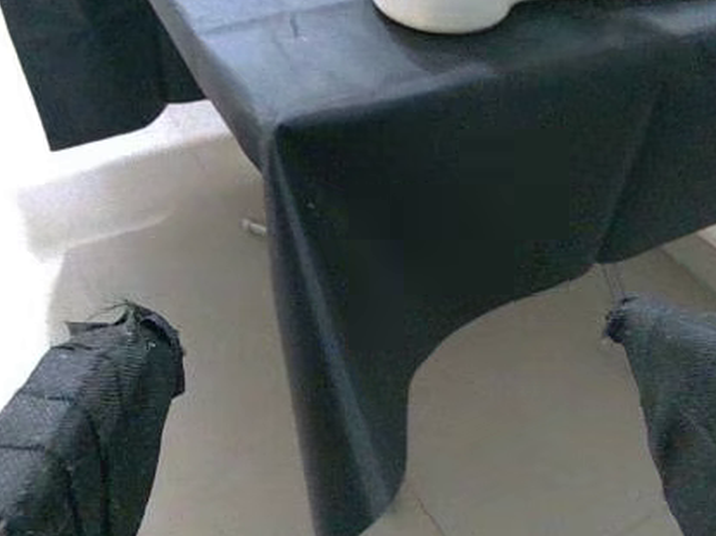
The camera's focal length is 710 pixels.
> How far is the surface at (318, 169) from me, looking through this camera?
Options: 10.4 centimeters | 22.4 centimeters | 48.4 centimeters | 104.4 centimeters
22.4 centimeters
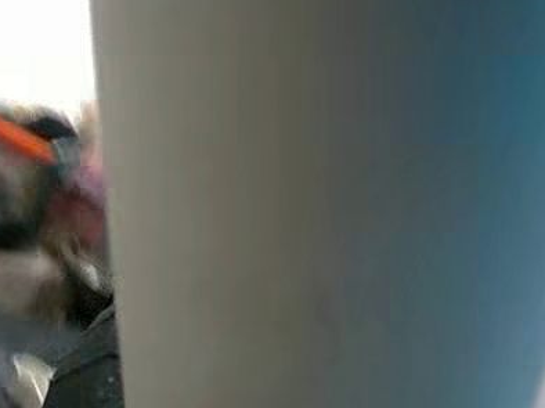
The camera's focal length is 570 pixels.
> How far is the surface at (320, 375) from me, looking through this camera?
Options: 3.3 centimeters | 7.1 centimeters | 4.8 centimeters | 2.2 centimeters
4.8 centimeters
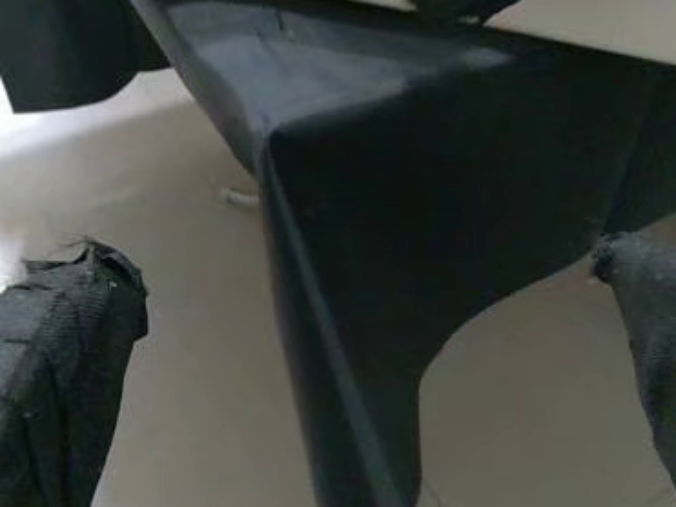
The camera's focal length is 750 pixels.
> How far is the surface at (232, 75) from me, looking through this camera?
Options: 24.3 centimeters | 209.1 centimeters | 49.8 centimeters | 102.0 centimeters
24.3 centimeters
